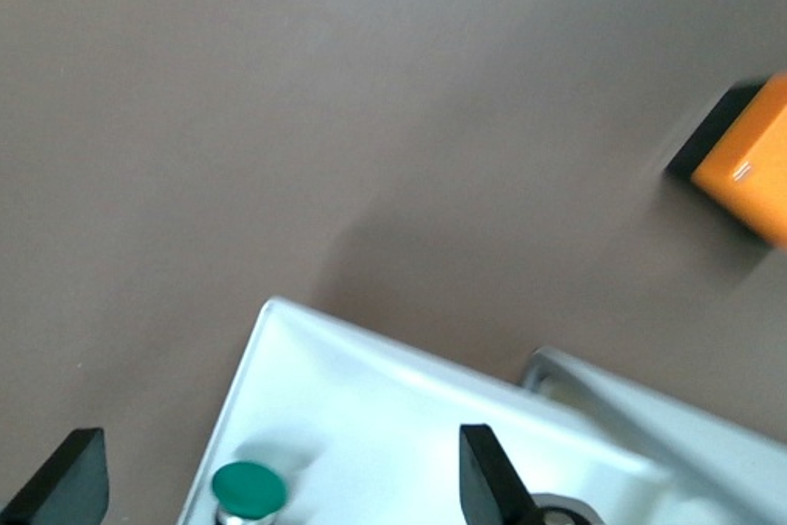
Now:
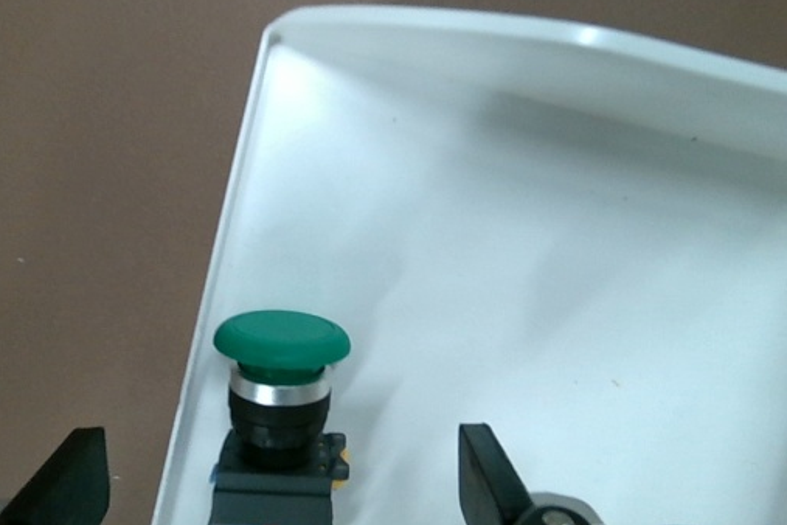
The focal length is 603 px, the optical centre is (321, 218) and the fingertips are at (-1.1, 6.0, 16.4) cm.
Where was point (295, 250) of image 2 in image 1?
[266, 431]
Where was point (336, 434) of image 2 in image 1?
out of view
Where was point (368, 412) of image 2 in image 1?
out of view
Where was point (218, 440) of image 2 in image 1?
out of view
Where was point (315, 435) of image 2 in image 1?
out of view
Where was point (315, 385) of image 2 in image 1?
[264, 519]
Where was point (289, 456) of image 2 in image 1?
out of view
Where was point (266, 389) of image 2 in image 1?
[236, 519]
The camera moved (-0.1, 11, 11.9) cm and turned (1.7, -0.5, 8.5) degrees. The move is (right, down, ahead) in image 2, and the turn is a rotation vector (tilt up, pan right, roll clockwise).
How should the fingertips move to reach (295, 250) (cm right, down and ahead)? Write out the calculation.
Same point in image 1: (266, 431)
Lens distortion: small
Without the rotation = (266, 431) rotated by (-1.7, 0.5, -8.5) degrees = (304, 457)
Shift in y = 457 - 250 = 207 px
Pixels from centre = 457 - 218 = 239 px
Depth = (focal length * move down - pixels from centre * move ahead) / shift = (603 * 11 - 239 * 11.9) / 207 = (6633 - 2844.1) / 207 = 3788.9 / 207 = 18.3 cm
Right of the camera = (x - centre x) * depth / focal length = (295 - 321) * 18.3 / 603 = -0.8 cm
Down from the camera = (y - centre y) * depth / focal length = (250 - 218) * 18.3 / 603 = 1.0 cm
Offset = (right, down, depth) - fingertips = (-0.8, 1.0, 18.3) - (-1.1, 6.0, 16.4) = (0.3, -5.0, 1.9) cm
Would closing now pinch that exact spot? no
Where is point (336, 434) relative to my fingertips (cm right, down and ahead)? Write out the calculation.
Same point in image 1: out of view, so can't triangulate
Depth: about 18.7 cm
Right of the camera = (x - centre x) * depth / focal length = (336 - 321) * 18.7 / 603 = 0.5 cm
Down from the camera = (y - centre y) * depth / focal length = (434 - 218) * 18.7 / 603 = 6.7 cm
Offset = (right, down, depth) - fingertips = (0.5, 6.7, 18.7) - (-1.1, 6.0, 16.4) = (1.6, 0.7, 2.3) cm
Would closing now pinch that exact spot? no
